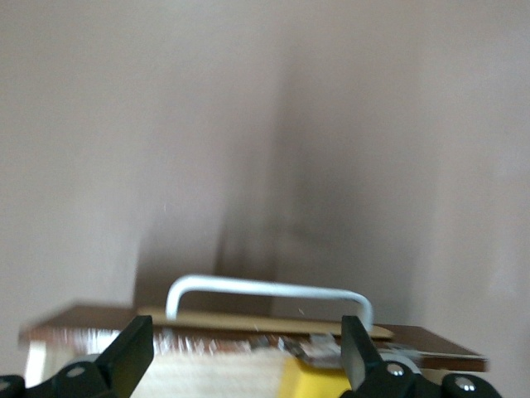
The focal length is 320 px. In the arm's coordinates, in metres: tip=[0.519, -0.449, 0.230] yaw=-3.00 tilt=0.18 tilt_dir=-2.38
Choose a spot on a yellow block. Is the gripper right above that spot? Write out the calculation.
Yellow block: pixel (318, 383)
Going straight down, the gripper lands at: (231, 256)
Error right in the picture: about 0.058 m
Error up in the picture: about -0.074 m
Picture right, in the arm's axes = (cos(yaw), sin(yaw)) = (cos(-3.00), sin(-3.00)) = (-0.990, -0.141)
Picture up, in the arm's axes = (-sin(yaw), cos(yaw)) = (0.141, -0.990)
Move = error right * picture right + error up * picture up = 0.058 * (-0.990, -0.141) + (-0.074) * (0.141, -0.990) = (-0.068, 0.065) m
Goal = tip + move = (0.519, -0.449) + (-0.068, 0.065) = (0.451, -0.384) m
Length of the move = sqrt((-0.068)^2 + 0.065^2) = 0.094 m
Lined up (within 0.02 m)? 0.094 >= 0.02, so no
